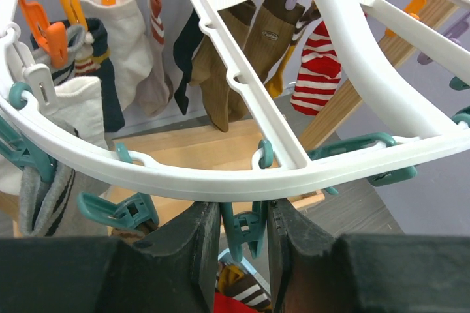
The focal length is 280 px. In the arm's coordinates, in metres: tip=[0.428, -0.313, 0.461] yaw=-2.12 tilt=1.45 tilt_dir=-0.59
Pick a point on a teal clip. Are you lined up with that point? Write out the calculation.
Teal clip: at (101, 212)
Going straight down, the gripper lands at: (242, 192)
Offset right in the picture ≈ -0.065 m
Offset up in the picture ≈ -0.019 m
Picture right, in the arm's axes = (cos(yaw), sin(yaw)) = (cos(-2.12), sin(-2.12)) = (-0.522, -0.853)
Picture up, in the arm's axes = (-sin(yaw), cos(yaw)) = (0.853, -0.522)
Move = offset right · picture right + offset up · picture up = -0.065 · (-0.522, -0.853) + (-0.019) · (0.853, -0.522) = (0.018, 0.065) m
New position = tip + move = (0.428, -0.313) + (0.018, 0.065) = (0.446, -0.248) m
Distance to move = √(0.018² + 0.065²) = 0.067 m
Lined up (within 0.02 m)? 0.067 ≥ 0.02, so no
